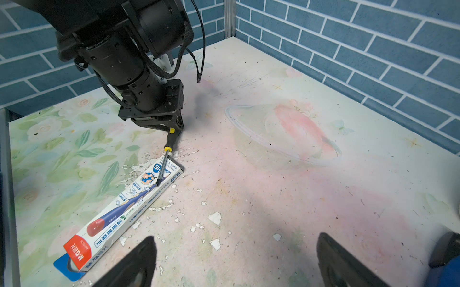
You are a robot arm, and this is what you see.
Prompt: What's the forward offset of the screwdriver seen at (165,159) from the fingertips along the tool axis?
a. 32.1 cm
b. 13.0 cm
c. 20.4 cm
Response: c

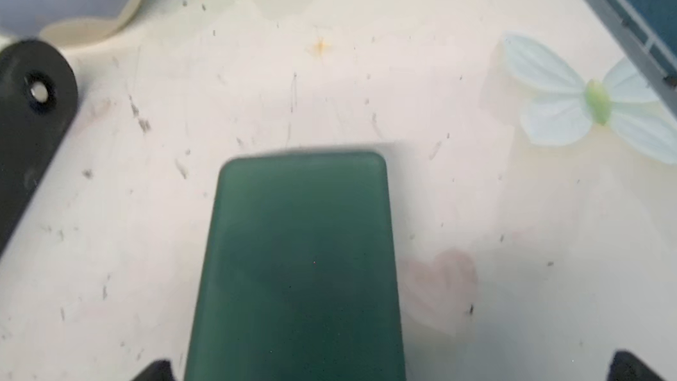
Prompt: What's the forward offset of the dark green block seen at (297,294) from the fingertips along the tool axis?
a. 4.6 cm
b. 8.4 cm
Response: a

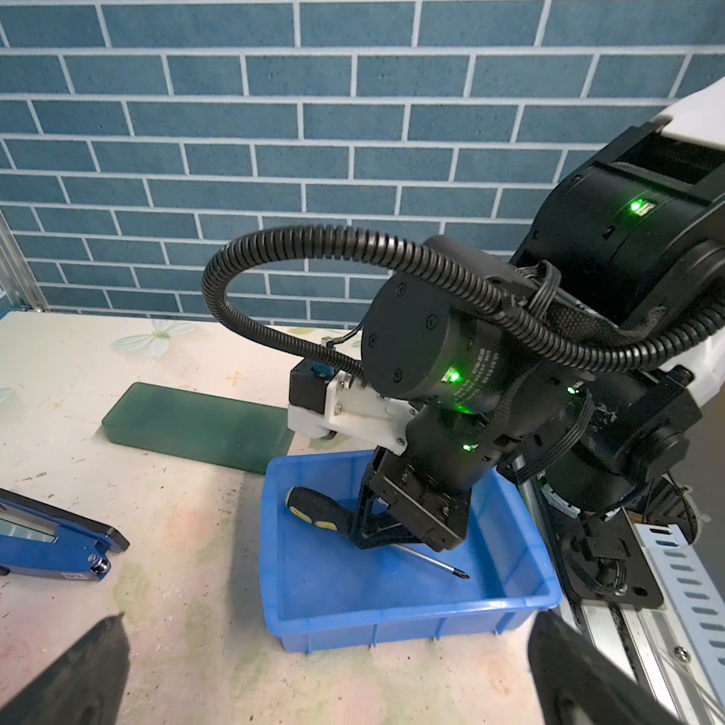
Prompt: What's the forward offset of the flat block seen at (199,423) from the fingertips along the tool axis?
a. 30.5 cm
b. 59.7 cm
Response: a

